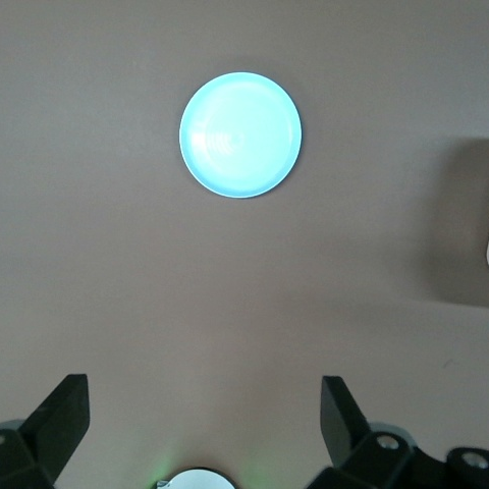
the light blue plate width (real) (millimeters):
185
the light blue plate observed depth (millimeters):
606
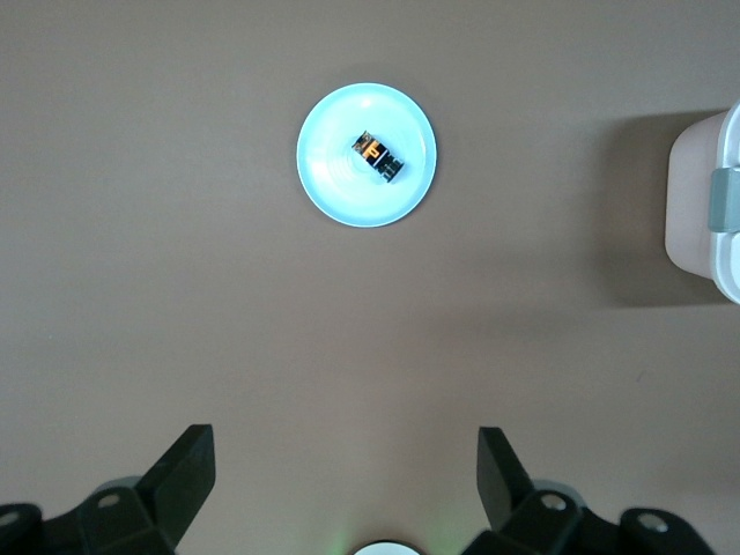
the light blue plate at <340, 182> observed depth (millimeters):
611
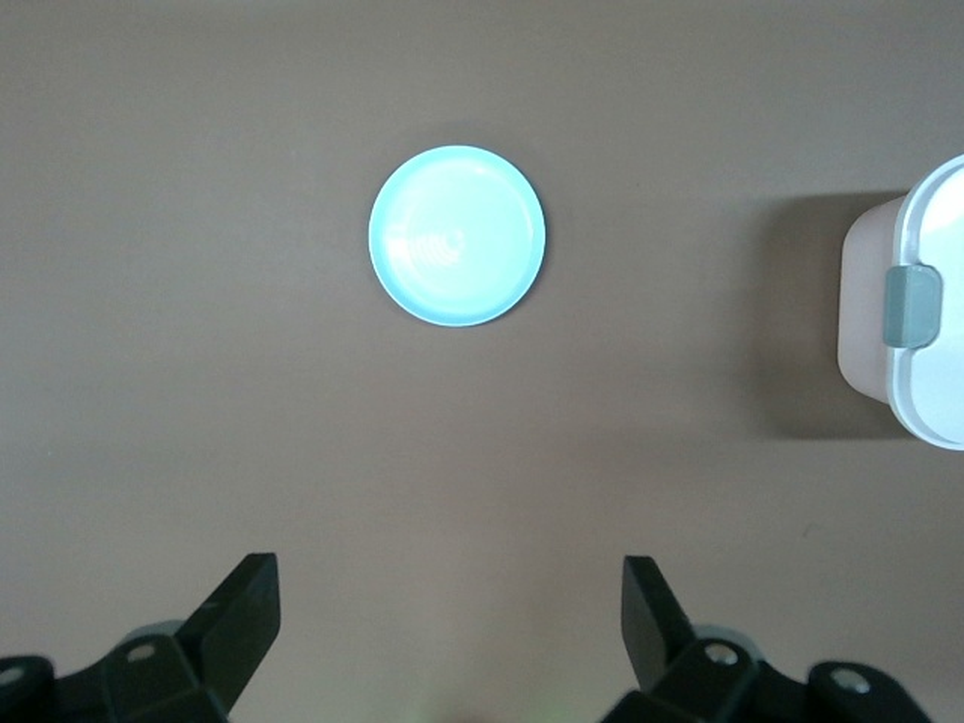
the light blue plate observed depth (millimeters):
619
